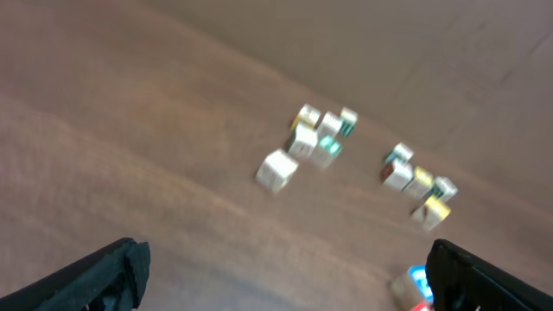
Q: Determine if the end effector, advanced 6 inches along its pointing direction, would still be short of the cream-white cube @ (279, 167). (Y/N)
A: Y
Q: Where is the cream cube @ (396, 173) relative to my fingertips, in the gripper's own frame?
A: right: 6.9 inches, down: 5.2 inches, forward: 11.5 inches
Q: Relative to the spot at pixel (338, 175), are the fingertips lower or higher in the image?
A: lower
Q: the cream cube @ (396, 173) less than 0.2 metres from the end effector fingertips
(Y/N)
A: N
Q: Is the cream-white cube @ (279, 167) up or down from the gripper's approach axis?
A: down
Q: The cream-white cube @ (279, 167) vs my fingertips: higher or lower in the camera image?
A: higher
